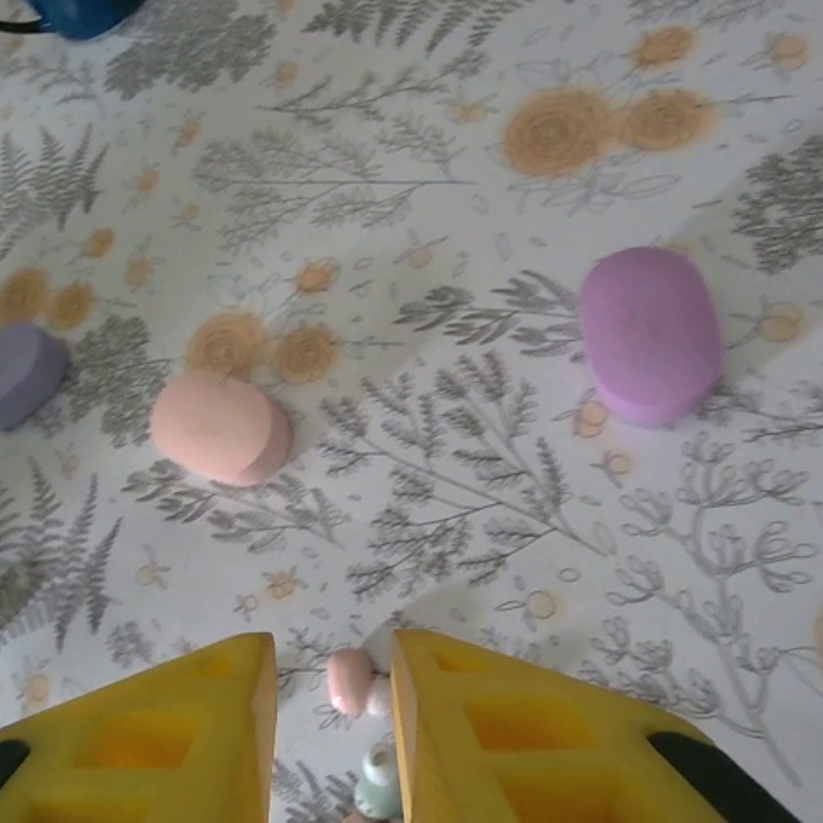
the pink case located at (x=645, y=307) distance from viewpoint (cm)	22.0
